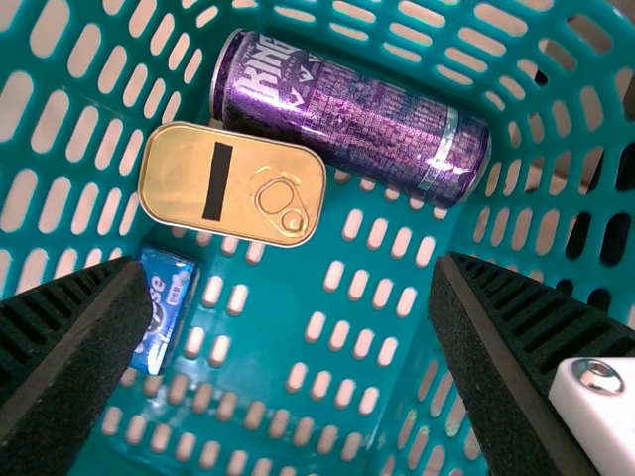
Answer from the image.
From the lens, point column 513, row 244 is about 20 cm away.
Depth-wise, of the purple can at column 397, row 140 and point column 567, row 429, the nearer is point column 567, row 429.
From the viewpoint of this photo, point column 379, row 415 is 27 cm away.
Point column 199, row 69 has a depth from the camera of 24 cm.
The straight-line distance between the purple can at column 397, row 140 and point column 554, row 37 is 8 cm.
The vector from point column 513, row 244 to point column 70, row 200 has a length of 22 cm.
The distance between the lens and point column 530, row 51 is 19 cm.
The straight-line distance between point column 199, row 69 and point column 567, row 429 is 25 cm.
